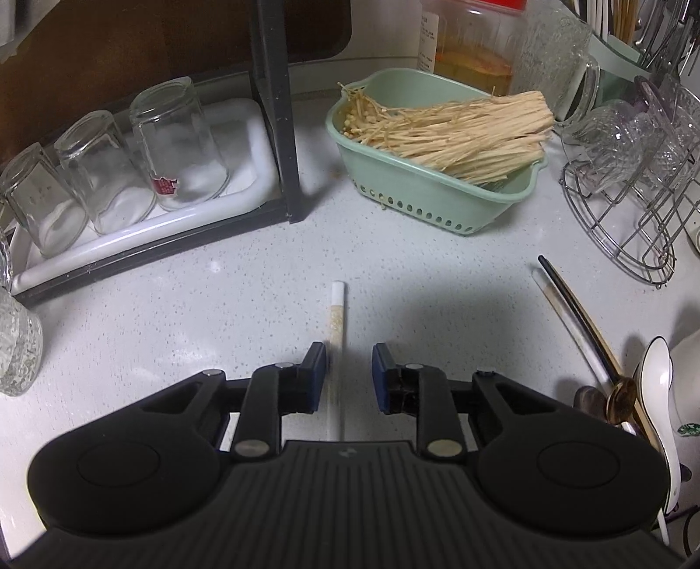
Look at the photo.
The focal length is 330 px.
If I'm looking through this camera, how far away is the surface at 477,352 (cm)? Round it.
about 18 centimetres

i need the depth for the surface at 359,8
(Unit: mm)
about 246 millimetres

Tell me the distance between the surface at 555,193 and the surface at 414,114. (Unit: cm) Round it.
about 17 centimetres

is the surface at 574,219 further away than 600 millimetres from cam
no

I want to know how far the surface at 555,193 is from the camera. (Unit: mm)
about 265 millimetres

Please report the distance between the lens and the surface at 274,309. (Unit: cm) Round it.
about 19 centimetres

